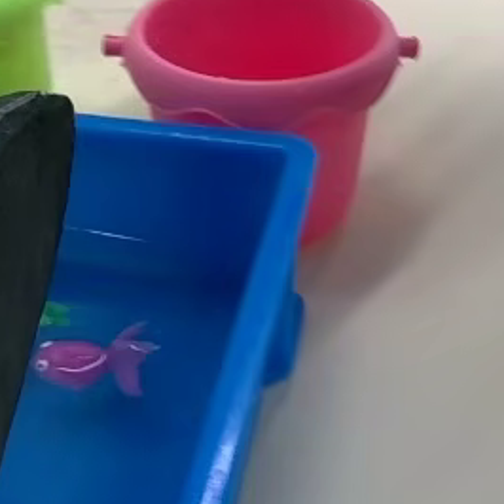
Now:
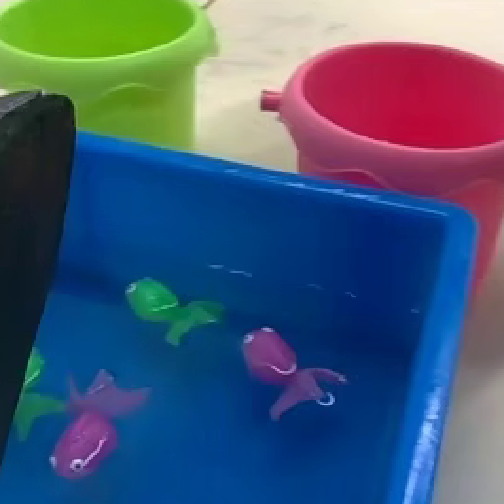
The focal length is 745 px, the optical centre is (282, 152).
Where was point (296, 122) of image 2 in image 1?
[136, 65]
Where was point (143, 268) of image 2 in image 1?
out of view
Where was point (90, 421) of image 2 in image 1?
out of view
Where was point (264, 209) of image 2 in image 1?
[100, 158]
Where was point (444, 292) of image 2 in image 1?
[276, 225]
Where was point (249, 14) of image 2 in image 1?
out of view
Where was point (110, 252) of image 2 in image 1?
out of view
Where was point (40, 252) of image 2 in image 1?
on the gripper
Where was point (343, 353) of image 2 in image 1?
[199, 295]
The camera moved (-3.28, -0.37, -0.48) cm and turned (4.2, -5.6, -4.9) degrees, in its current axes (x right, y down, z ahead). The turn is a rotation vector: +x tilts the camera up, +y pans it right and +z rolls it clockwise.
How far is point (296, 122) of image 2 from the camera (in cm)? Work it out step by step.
Same point in image 1: (136, 65)
Lens distortion: small
Corrected for the turn = (136, 65) rotated by (-4.2, 5.6, 4.9) degrees = (216, 112)
Shift in x = 216 - 296 = -80 px
Pixels from centre = 216 - 282 = -66 px
Depth = (focal length * move right - pixels from centre * move ahead) / shift = (745 * (-3.28) - (-66) * (-0.48)) / (-80) = (-2443.6 - 31.68) / (-80) = -2475.28 / (-80) = 30.9 cm
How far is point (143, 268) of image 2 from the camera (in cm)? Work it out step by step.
Same point in image 1: out of view, so can't triangulate
Depth by eye: about 30.5 cm
